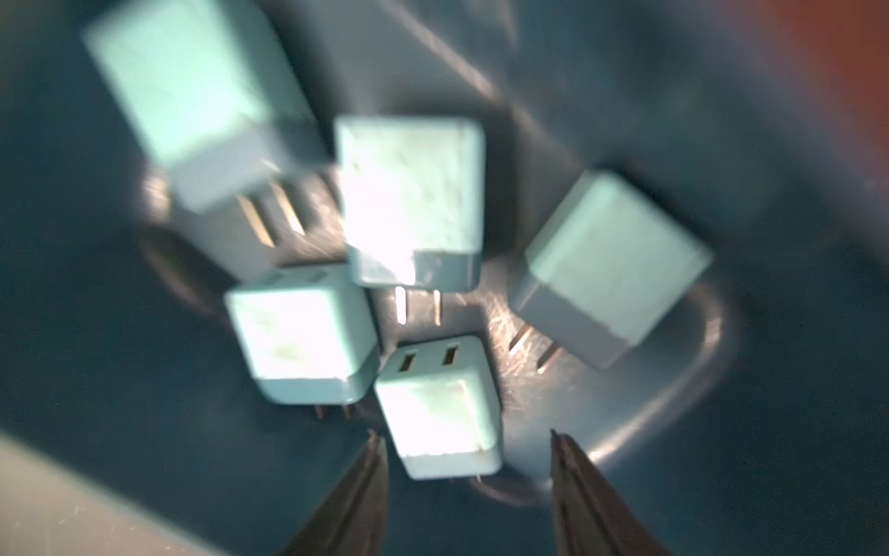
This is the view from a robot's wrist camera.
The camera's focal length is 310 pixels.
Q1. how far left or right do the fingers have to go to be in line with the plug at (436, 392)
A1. 0.7 centimeters to the left or so.

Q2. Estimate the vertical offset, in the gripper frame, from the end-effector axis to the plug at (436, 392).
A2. Jog 0.4 centimeters up.

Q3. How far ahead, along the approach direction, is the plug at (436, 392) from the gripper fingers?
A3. 2.0 centimeters in the pointing direction.

